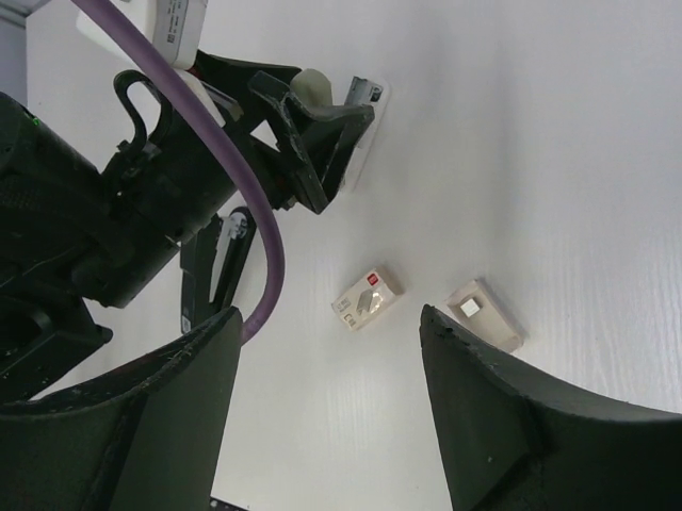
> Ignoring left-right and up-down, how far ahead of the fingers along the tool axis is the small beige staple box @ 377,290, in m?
0.121
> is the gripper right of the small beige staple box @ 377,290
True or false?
False
